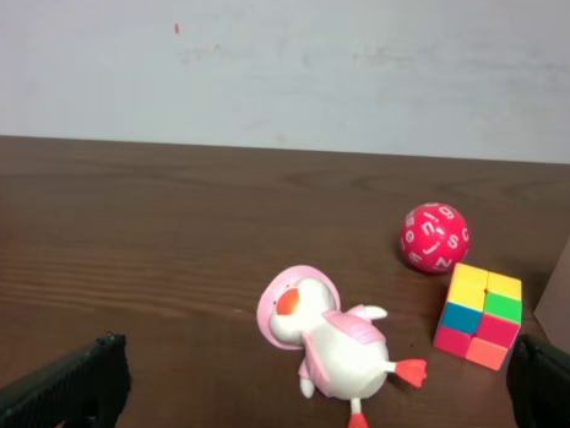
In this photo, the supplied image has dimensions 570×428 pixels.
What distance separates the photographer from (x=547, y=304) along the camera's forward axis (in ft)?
1.025

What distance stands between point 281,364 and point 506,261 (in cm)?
25.4

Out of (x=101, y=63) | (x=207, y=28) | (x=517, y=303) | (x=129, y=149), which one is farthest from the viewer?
(x=129, y=149)

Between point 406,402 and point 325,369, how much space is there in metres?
0.067

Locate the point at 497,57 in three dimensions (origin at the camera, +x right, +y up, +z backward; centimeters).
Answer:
(28.3, 21.0, -51.0)

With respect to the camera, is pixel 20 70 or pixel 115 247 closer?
pixel 115 247

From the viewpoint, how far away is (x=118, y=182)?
20.48 inches

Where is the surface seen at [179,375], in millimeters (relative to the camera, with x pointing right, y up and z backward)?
(-72, -112, -280)

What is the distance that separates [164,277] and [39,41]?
16.01 inches

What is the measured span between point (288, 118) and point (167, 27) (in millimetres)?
197

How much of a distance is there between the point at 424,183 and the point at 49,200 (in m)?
0.464

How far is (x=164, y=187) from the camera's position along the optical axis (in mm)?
512

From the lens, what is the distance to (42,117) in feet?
2.017

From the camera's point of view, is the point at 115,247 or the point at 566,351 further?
the point at 115,247

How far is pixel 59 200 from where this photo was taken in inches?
18.92

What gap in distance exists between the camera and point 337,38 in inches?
20.37

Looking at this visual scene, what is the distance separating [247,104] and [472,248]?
1.184 feet

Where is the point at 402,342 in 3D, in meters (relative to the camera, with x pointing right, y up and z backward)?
(0.091, -0.100, -0.301)

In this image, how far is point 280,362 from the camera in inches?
11.34

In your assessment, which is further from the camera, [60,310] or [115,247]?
[115,247]

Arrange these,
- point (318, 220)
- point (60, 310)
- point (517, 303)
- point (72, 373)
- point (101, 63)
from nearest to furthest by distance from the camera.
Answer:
point (72, 373) → point (517, 303) → point (60, 310) → point (318, 220) → point (101, 63)

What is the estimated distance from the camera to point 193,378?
279mm

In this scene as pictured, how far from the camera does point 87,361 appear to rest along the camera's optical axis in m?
0.082
